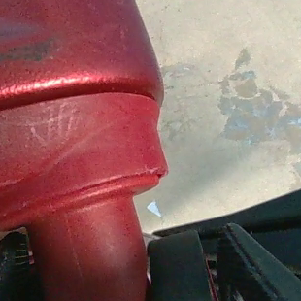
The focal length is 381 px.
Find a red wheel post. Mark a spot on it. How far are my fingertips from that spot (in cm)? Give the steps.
Where the fingertips would meet: at (122, 249), depth ≈ 9.5 cm
Red wheel post: at (89, 272), depth ≈ 7.7 cm
Ahead = object depth − fingertip depth = 7.7 − 9.5 = -1.8 cm
Right of the fingertips ≈ -0.7 cm
Down from the fingertips ≈ -0.2 cm
Distance = √(ahead² + right² + down²) = √((-1.8)² + (-0.7)² + (-0.2)²) = 1.9 cm
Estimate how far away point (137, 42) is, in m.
0.083
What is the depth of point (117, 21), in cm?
8.3
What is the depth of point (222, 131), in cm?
36.0
